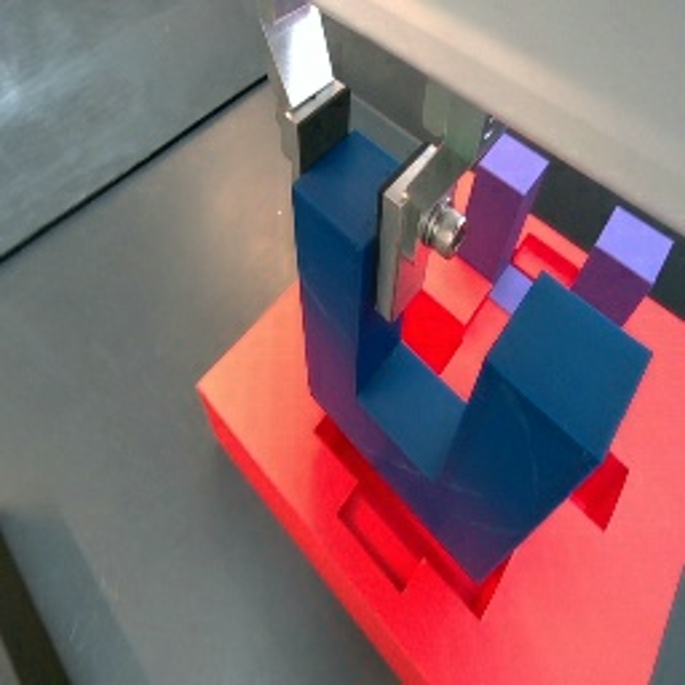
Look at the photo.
> Which has the larger depth value, the point at 590,373 or the point at 515,204?
point at 515,204
> Which has the larger depth value, the point at 453,394 or the point at 234,327?
point at 234,327
> Which has the larger depth value, the point at 341,70 or the point at 477,351?
point at 341,70
> How far into the scene is the point at 57,215, counting from the camera? (Unit: inches) Round it.
14
> Estimate the distance that separates the point at 341,70 and the point at 477,351. (Unit: inches) Round it.
12
> Estimate the real-world distance between the point at 57,215 and the point at 234,327. (Unit: inches) Round it.
7
